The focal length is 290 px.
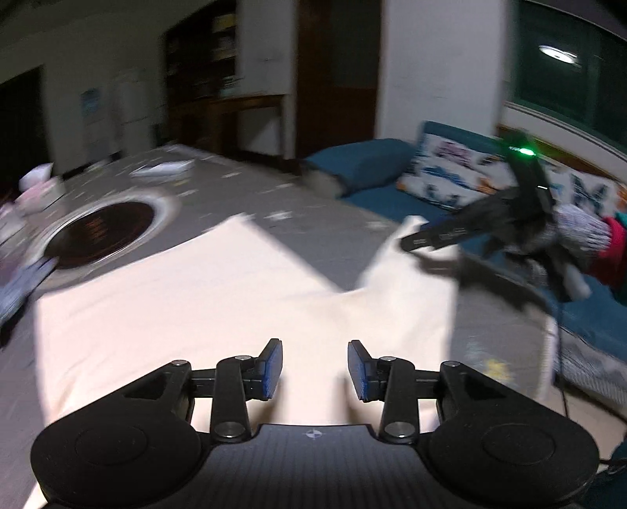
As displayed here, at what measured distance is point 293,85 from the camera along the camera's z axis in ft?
6.905

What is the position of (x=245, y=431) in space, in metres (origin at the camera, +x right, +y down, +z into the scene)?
(-0.016, 0.037, 0.060)

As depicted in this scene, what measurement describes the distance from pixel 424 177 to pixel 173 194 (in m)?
1.236

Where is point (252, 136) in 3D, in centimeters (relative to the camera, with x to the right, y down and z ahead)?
(-65.0, -145.4, 274.2)

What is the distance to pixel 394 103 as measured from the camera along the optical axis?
164.0cm

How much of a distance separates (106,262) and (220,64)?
3.498m

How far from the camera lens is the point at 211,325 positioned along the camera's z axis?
0.747ft

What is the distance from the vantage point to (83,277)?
281mm

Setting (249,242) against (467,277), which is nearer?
(467,277)

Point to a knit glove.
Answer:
(580, 231)

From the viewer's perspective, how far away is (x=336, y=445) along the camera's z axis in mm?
56

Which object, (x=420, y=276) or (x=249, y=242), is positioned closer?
(x=420, y=276)

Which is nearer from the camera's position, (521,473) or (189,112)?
(521,473)

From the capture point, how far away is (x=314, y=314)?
0.242 metres

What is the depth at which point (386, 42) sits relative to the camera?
4.688ft

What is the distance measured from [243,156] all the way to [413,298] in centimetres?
316.4

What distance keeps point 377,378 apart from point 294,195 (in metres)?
0.413

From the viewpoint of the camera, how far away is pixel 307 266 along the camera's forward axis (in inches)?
12.07
